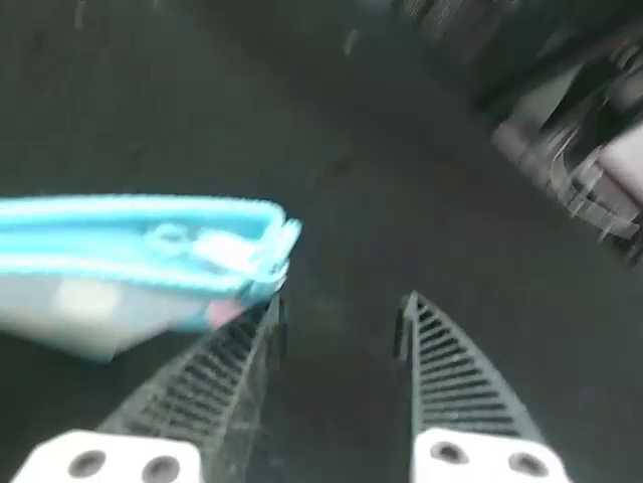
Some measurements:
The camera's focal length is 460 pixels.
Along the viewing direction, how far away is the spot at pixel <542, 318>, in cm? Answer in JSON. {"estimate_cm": 38.2}
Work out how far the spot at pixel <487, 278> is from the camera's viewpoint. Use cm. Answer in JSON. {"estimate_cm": 38.2}
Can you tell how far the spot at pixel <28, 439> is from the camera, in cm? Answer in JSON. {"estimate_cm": 24.5}
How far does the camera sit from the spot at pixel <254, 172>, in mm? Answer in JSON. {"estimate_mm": 353}
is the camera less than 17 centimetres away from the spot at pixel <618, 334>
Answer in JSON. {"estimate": false}
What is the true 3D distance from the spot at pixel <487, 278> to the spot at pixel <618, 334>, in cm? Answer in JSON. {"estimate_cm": 13.4}
